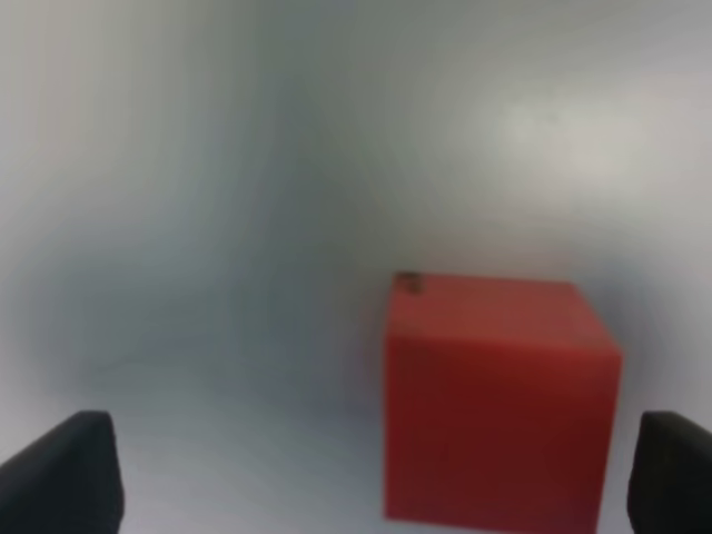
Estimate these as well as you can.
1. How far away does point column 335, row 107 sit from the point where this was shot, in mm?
Around 141 mm.
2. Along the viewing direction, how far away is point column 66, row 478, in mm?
102 mm, roughly.
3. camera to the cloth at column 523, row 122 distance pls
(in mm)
I don't see any cloth in this image.
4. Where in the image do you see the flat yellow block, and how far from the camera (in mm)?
I can't spot any flat yellow block.
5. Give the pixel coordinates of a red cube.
column 495, row 406
